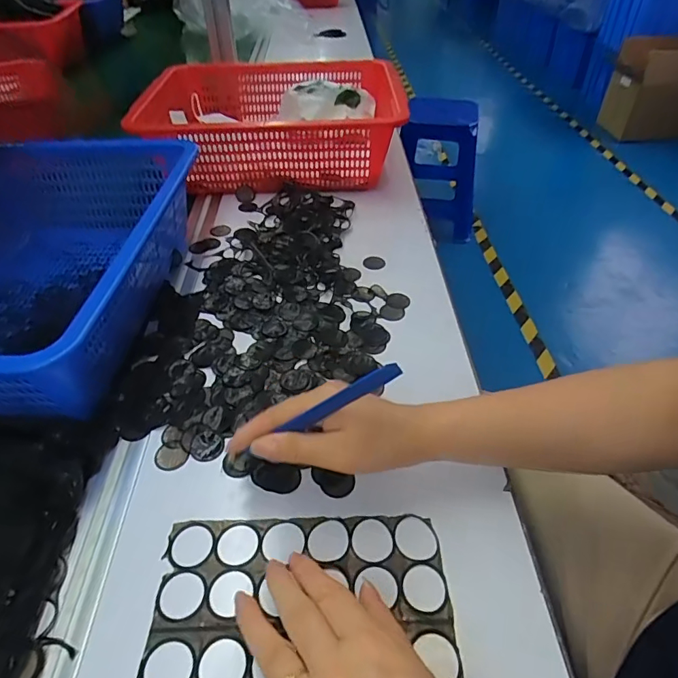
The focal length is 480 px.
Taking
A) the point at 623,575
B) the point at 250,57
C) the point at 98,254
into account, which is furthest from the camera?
the point at 250,57

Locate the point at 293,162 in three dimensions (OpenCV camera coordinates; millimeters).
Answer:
(-65, -252, 686)

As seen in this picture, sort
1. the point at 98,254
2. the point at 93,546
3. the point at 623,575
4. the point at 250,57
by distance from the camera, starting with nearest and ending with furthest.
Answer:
the point at 93,546
the point at 623,575
the point at 98,254
the point at 250,57

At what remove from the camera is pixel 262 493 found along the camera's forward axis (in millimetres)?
380

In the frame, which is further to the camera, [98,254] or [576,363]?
[576,363]

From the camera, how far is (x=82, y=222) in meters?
0.639

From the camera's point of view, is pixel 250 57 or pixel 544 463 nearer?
pixel 544 463

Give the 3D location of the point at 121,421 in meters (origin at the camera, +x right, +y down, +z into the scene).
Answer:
(-0.194, 0.073, 0.429)

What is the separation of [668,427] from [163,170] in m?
0.590

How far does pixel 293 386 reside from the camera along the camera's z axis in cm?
45.5

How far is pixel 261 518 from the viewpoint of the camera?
36.6cm

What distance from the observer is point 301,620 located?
27.4 cm

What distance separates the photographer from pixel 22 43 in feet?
3.650

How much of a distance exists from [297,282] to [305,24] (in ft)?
3.806

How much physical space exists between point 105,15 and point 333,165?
1.147m

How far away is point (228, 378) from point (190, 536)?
0.501 feet

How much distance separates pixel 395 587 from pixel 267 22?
1.474 m

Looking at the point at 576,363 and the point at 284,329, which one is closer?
the point at 284,329

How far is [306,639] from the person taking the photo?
0.866 feet

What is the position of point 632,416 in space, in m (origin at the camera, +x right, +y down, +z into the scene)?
(0.199, 0.052, 0.326)

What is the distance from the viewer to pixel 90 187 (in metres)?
0.619

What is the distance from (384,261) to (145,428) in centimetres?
34.0

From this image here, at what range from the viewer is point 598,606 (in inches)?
16.58
